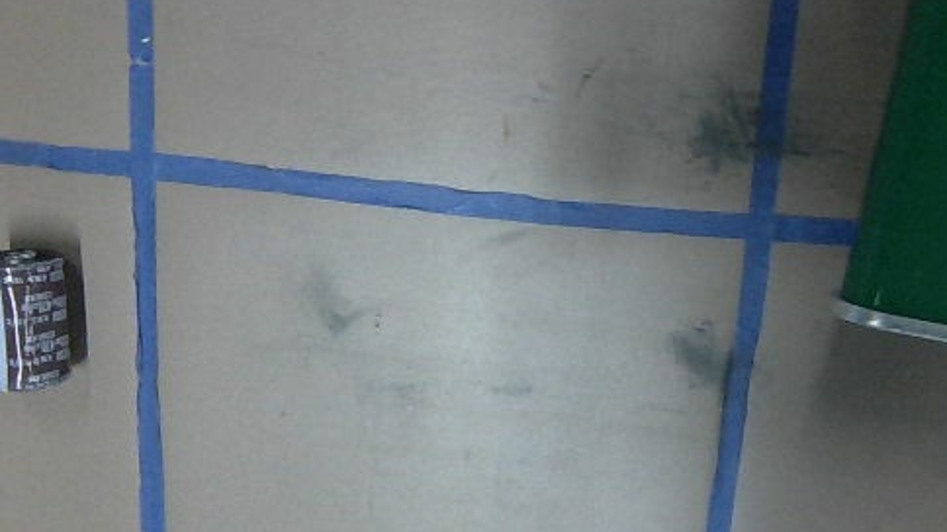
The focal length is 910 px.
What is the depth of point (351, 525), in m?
0.39
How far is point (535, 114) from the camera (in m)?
0.34
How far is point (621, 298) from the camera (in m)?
0.36
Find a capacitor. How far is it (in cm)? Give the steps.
Location: (32, 317)
Endpoints: (20, 251), (31, 390)
Span in the image = sqrt((31 - 20)**2 + (390 - 251)**2) = 139 px
Physical span ~ 5.4 cm
Distance from the camera = focal length * physical span / span in the image = 910 * 5.4 / 139 = 35.4 cm
